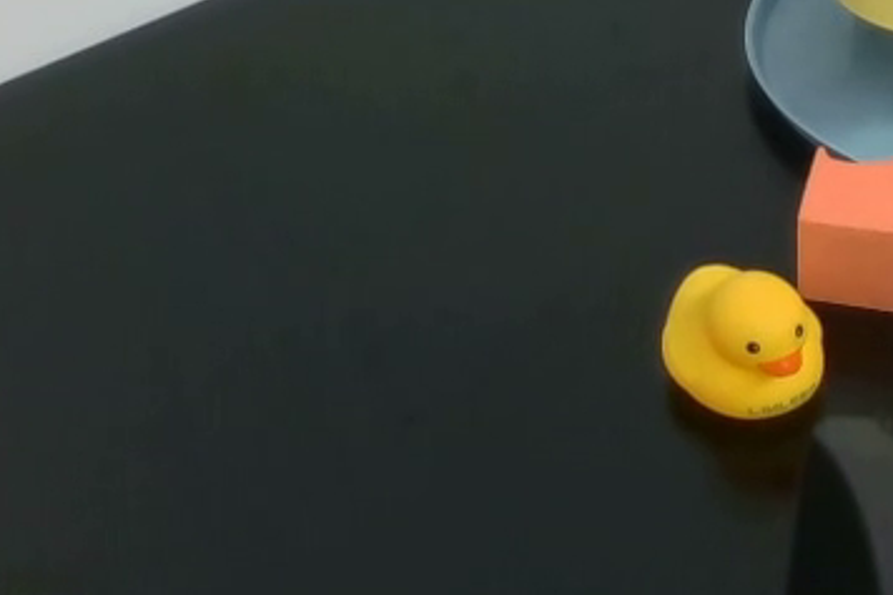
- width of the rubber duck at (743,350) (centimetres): 4.6
